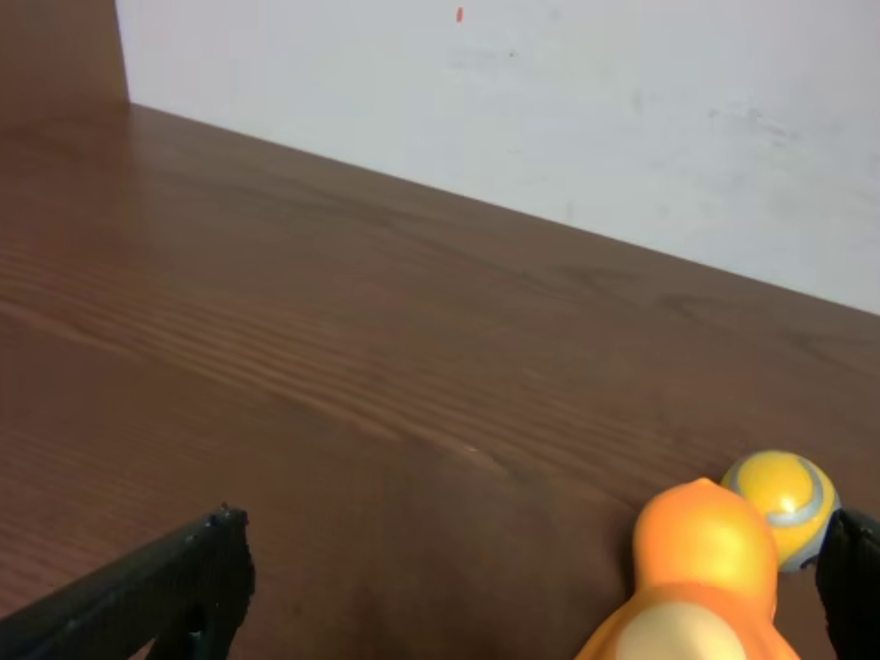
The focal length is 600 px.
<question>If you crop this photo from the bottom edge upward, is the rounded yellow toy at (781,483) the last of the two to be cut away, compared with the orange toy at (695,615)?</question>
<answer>yes</answer>
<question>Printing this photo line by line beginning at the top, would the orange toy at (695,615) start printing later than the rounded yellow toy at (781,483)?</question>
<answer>yes</answer>
